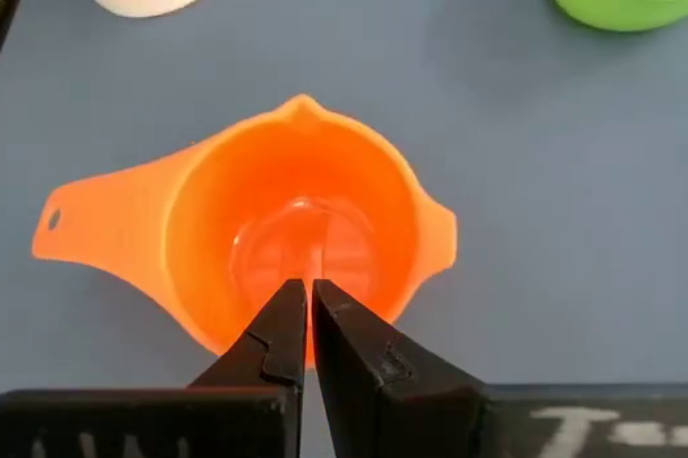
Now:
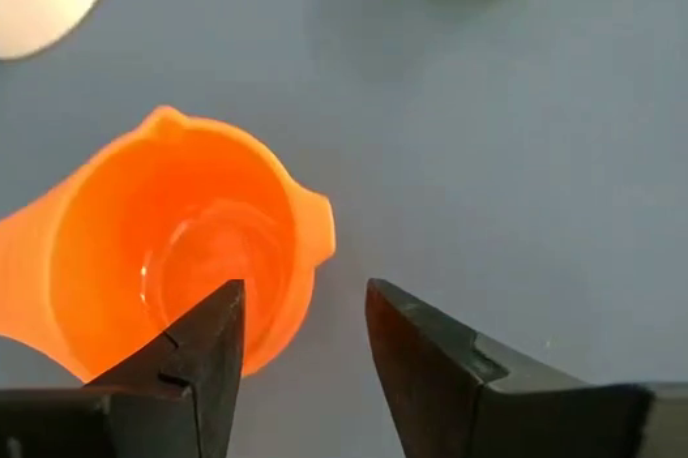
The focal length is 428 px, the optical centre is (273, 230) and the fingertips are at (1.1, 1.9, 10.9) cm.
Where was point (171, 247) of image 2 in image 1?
[267, 225]
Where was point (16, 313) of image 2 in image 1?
[127, 257]
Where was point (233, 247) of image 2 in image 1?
[325, 238]
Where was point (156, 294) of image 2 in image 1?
[243, 263]
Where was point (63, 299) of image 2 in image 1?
[173, 253]
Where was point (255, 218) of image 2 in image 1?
[354, 216]
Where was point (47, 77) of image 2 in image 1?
[166, 44]
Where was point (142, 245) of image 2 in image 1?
[242, 219]
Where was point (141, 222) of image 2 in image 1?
[252, 197]
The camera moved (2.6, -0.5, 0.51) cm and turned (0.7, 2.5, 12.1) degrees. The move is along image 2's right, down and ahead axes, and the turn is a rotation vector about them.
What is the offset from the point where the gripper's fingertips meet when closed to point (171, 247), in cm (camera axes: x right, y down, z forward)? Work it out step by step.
Match in image 1: (267, 225)
Lens distortion: small
Without the rotation = (267, 225) rotated by (-0.7, -2.5, -12.1) degrees = (248, 234)
Parallax in x = 248 − 171 = 77 px
Pixels from centre = 248 − 273 = -25 px
Depth = (focal length × move right − pixels from centre × move ahead) ÷ parallax = (428 × 2.6 − (-25) × 0.51) ÷ 77 = (1112.8 − (-12.75)) ÷ 77 = 1125.55 ÷ 77 = 14.6 cm
Right of the camera = (x − centre x) × depth ÷ focal length = (171 − 273) × 14.6 ÷ 428 = -3.5 cm
Down from the camera = (y − centre y) × depth ÷ focal length = (247 − 230) × 14.6 ÷ 428 = 0.6 cm
From the fingertips = (right, down, depth) − fingertips = (-3.5, 0.6, 14.6) − (1.1, 1.9, 10.9) = (-4.6, -1.3, 3.7) cm
Between the fingers? no
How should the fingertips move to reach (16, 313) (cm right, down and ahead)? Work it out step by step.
Match in image 1: (127, 257)
Lens distortion: small
Without the rotation = (127, 257) rotated by (-0.7, -2.5, -12.1) degrees = (115, 295)
Parallax in x = 115 − 16 = 99 px
Pixels from centre = 115 − 273 = -158 px
Depth = (focal length × move right − pixels from centre × move ahead) ÷ parallax = (428 × 2.6 − (-158) × 0.51) ÷ 99 = (1112.8 − (-80.58)) ÷ 99 = 1193.38 ÷ 99 = 12.1 cm
Right of the camera = (x − centre x) × depth ÷ focal length = (16 − 273) × 12.1 ÷ 428 = -7.3 cm
Down from the camera = (y − centre y) × depth ÷ focal length = (313 − 230) × 12.1 ÷ 428 = 2.3 cm
From the fingertips = (right, down, depth) − fingertips = (-7.3, 2.3, 12.1) − (1.1, 1.9, 10.9) = (-8.4, 0.4, 1.2) cm
Between the fingers? no
